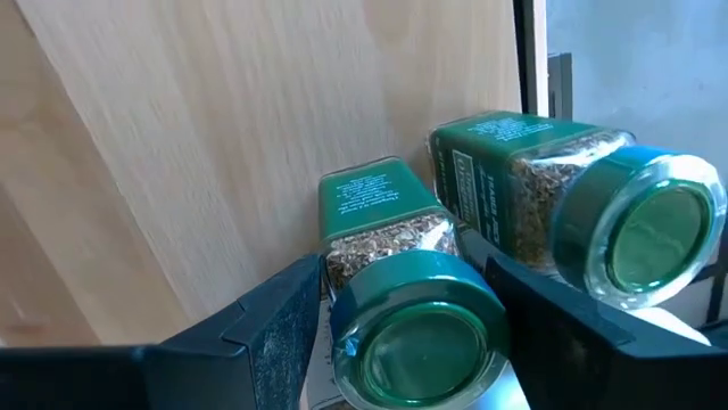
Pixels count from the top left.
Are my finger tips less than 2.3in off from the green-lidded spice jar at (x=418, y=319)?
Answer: Yes.
